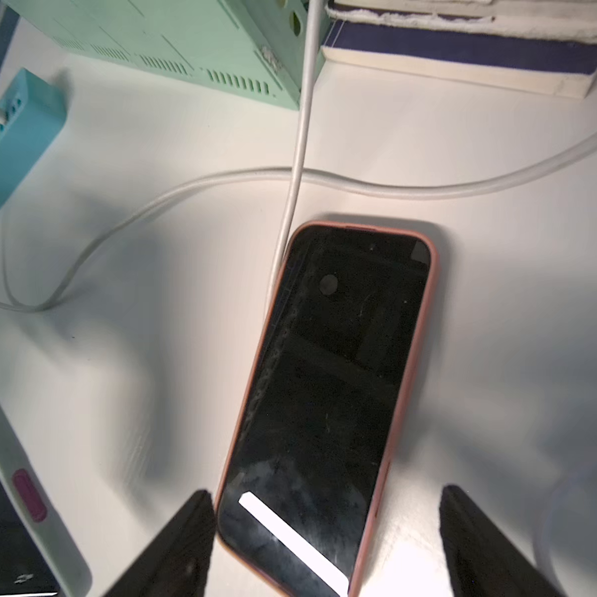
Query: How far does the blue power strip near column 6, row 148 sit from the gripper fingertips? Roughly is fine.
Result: 410 millimeters.
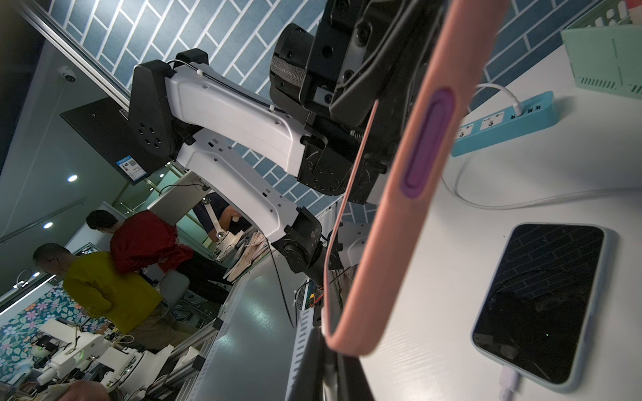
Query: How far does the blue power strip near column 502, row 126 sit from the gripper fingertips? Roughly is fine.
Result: 440 millimeters.
